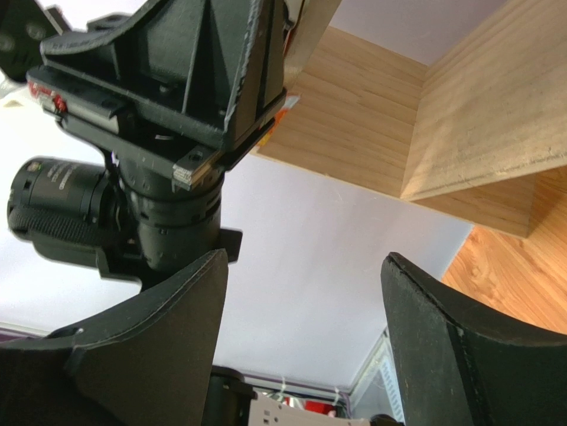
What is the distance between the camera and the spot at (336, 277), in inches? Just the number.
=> 31.2
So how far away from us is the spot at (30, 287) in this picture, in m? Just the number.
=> 0.788
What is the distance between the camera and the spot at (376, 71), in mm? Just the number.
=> 514
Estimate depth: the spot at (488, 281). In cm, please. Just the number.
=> 59.6
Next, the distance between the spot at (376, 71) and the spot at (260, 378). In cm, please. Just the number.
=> 73.3
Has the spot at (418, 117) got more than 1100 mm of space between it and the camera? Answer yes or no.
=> no
